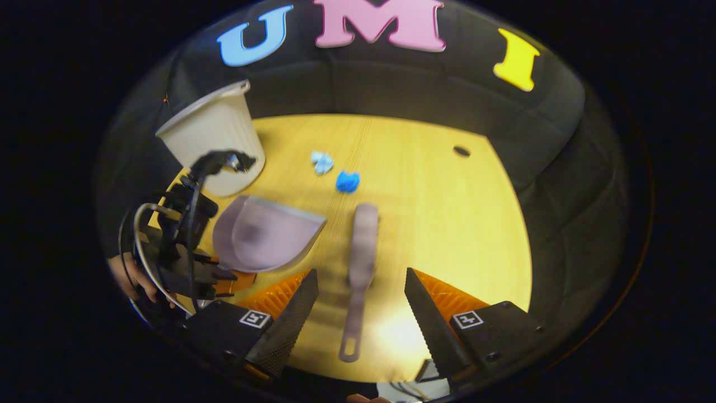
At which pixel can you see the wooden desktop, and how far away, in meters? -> (448, 223), 0.289 metres
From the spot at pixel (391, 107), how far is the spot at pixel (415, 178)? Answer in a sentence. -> The distance is about 0.277 metres.
